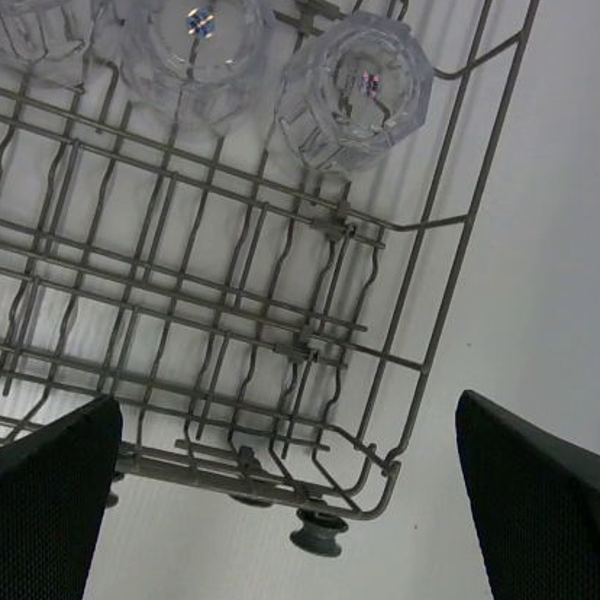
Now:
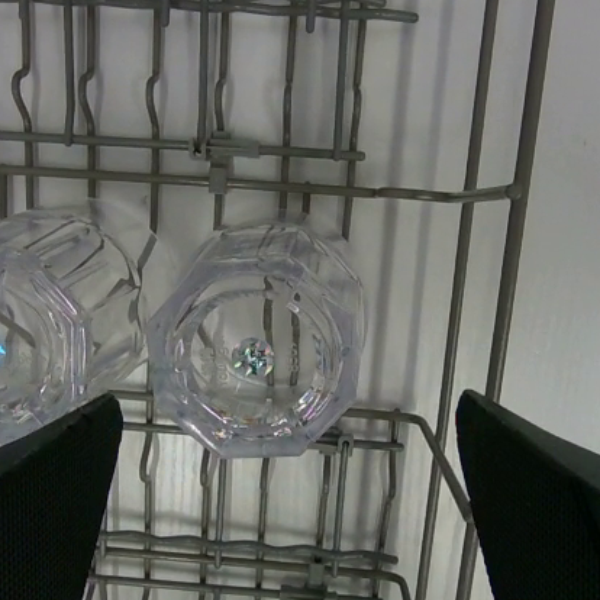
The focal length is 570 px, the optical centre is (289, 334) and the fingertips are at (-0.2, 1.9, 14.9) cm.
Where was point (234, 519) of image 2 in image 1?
[251, 280]
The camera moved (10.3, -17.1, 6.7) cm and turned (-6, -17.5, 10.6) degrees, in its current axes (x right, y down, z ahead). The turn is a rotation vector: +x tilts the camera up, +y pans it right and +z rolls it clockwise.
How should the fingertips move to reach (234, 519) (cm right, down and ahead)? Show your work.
In image 1: (251, 280)
Lens distortion: small
With the camera's turn undone = (251, 280) rotated by (6, 17.5, -10.6) degrees = (412, 208)
Shift in y = 208 − 519 = -311 px
Pixels from centre = 208 − 334 = -126 px
Depth = (focal length × move down − pixels from centre × move ahead) / shift = (570 × (-17.1) − (-126) × 6.7) / (-311) = (-9747 − (-844.2)) / (-311) = -8902.8 / (-311) = 28.6 cm
Right of the camera = (x − centre x) × depth / focal length = (234 − 289) × 28.6 / 570 = -2.8 cm
Down from the camera = (y − centre y) × depth / focal length = (519 − 334) × 28.6 / 570 = 9.3 cm
Offset = (right, down, depth) − fingertips = (-2.8, 9.3, 28.6) − (-0.2, 1.9, 14.9) = (-2.6, 7.4, 13.7) cm
Is that point where the fingertips would close? no
